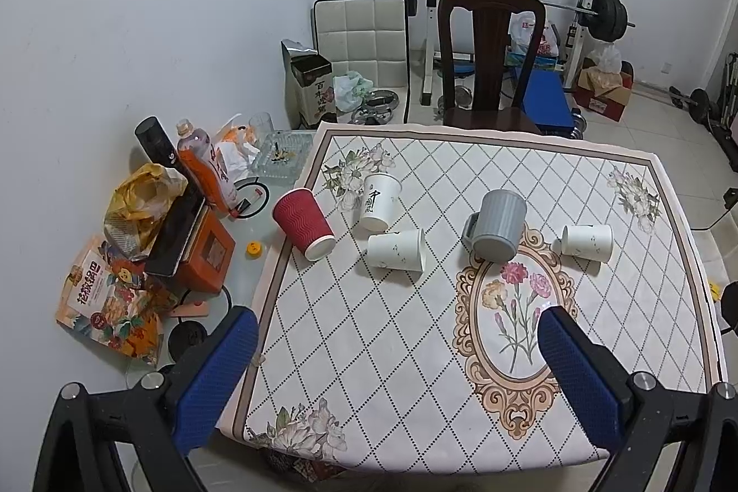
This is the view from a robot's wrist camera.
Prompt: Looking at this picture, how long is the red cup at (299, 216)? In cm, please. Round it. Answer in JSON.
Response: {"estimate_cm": 13}

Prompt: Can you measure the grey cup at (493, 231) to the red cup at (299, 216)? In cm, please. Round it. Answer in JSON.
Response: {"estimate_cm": 33}

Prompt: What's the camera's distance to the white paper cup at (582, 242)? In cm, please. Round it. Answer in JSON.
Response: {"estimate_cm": 54}

